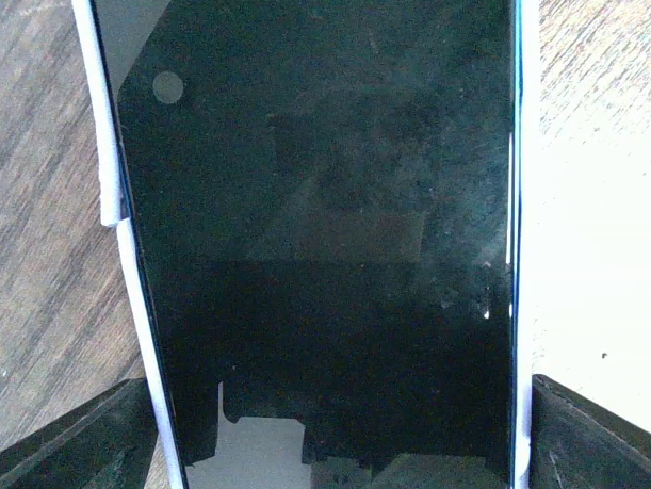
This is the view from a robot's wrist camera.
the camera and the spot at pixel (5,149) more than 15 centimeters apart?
No.
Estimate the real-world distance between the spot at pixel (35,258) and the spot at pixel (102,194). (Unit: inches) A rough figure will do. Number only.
1
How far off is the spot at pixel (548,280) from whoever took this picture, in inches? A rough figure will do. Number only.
4
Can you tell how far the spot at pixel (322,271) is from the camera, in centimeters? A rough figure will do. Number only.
8
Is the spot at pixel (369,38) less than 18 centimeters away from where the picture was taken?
Yes.
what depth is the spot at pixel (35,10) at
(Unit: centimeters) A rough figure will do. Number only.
8
